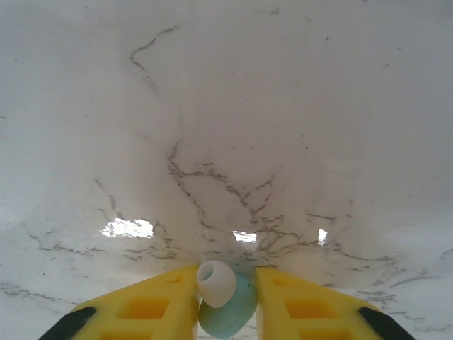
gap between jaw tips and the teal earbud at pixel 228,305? 13 mm
